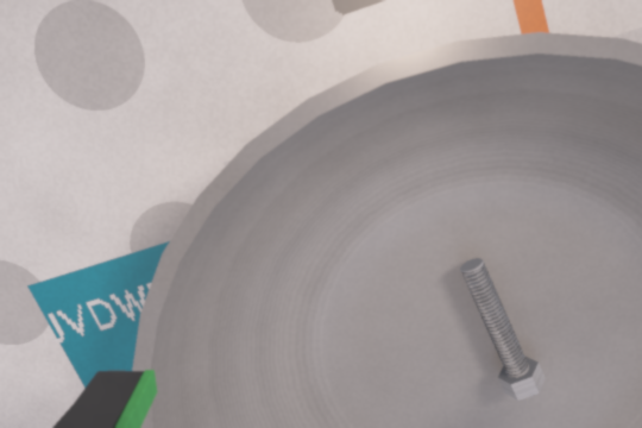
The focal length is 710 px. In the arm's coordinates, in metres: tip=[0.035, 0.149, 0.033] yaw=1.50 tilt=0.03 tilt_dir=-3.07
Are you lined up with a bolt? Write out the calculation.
Bolt: pixel (503, 337)
Where the gripper would land: (428, 267)
Offset right in the picture ≈ 0.015 m
Offset up in the picture ≈ -0.013 m
Picture right, in the arm's axes = (cos(yaw), sin(yaw)) = (cos(1.50), sin(1.50)) = (0.071, 0.997)
Picture up, in the arm's axes = (-sin(yaw), cos(yaw)) = (-0.997, 0.071)
Move = offset right × picture right + offset up × picture up = 0.015 × (0.071, 0.997) + (-0.013) × (-0.997, 0.071) = (0.014, 0.014) m
Target = tip + move = (0.035, 0.149) + (0.014, 0.014) = (0.049, 0.163) m
Distance to move = √(0.014² + 0.014²) = 0.01980 m
Lined up (within 0.02 m)? 0.01980 < 0.02, so yes
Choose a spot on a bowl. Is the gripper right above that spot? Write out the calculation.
Bowl: pixel (441, 180)
Where the gripper would land: (428, 267)
Offset right in the picture ≈ 0.002 m
Offset up in the picture ≈ 0.019 m
Picture right, in the arm's axes = (cos(yaw), sin(yaw)) = (cos(1.50), sin(1.50)) = (0.071, 0.997)
Picture up, in the arm's axes = (-sin(yaw), cos(yaw)) = (-0.997, 0.071)
Move = offset right × picture right + offset up × picture up = 0.002 × (0.071, 0.997) + 0.019 × (-0.997, 0.071) = (-0.019, 0.003) m
Target = tip + move = (0.035, 0.149) + (-0.019, 0.003) = (0.016, 0.152) m
Distance to move = √((-0.019)² + 0.003²) = 0.019 m
Lined up (within 0.02 m)? 0.019 < 0.02, so yes
